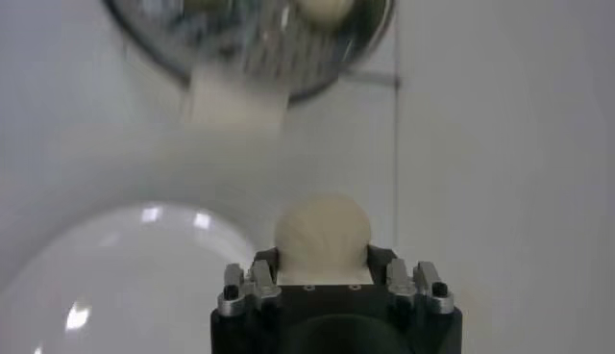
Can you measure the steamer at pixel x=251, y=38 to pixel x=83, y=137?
Approximately 24.3 cm.

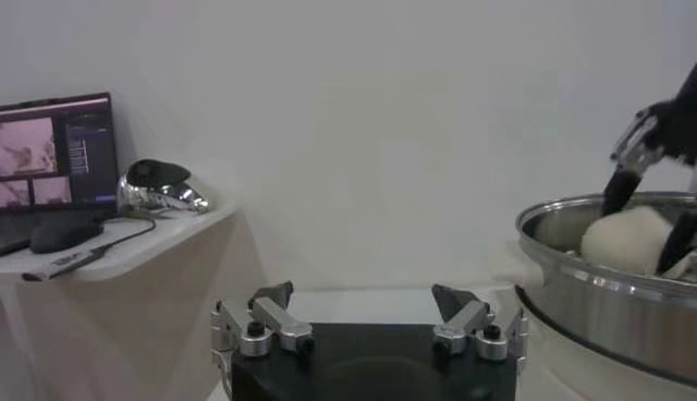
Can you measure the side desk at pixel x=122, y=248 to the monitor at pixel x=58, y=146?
Approximately 44.9 cm.

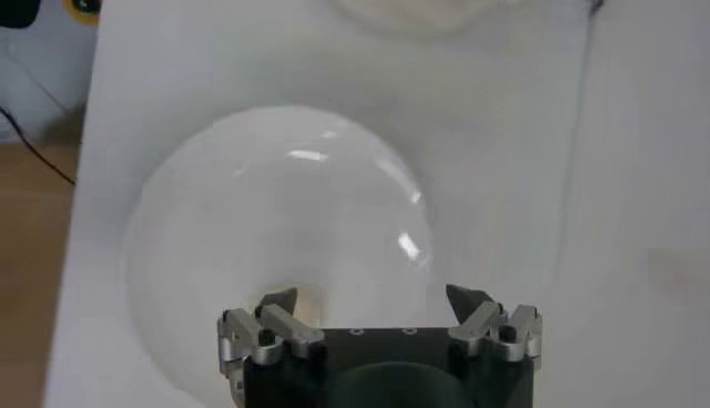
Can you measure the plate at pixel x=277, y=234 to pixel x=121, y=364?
Approximately 18.8 cm.

